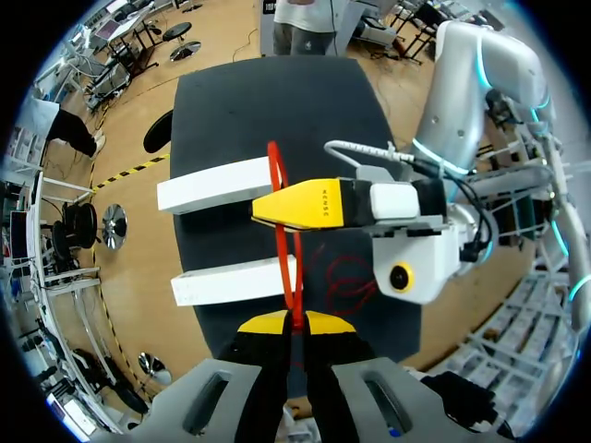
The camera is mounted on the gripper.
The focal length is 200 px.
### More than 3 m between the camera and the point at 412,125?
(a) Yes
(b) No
b

